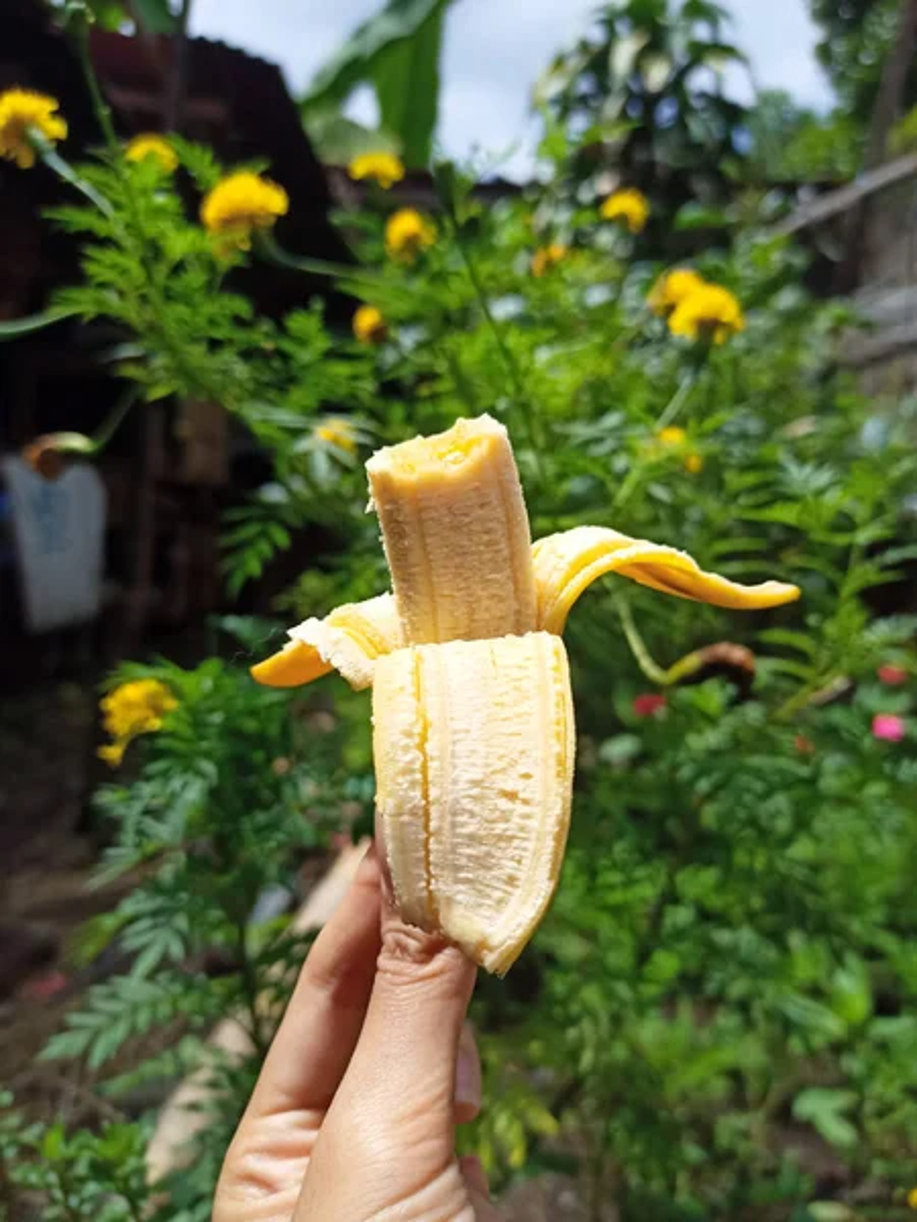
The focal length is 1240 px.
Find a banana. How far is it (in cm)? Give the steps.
Location: (477, 681)
Edge pixels: (465, 950), (490, 420)
Span in the image = sqrt((490 - 465)^2 + (950 - 420)^2) = 531 px
Real span ≈ 10.5 cm
Distance = focal length * real span / span in the image = 1240 * 10.5 / 531 = 24.5 cm
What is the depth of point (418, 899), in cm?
24.0
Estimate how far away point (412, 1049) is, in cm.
26.2
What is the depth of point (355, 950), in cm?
31.4
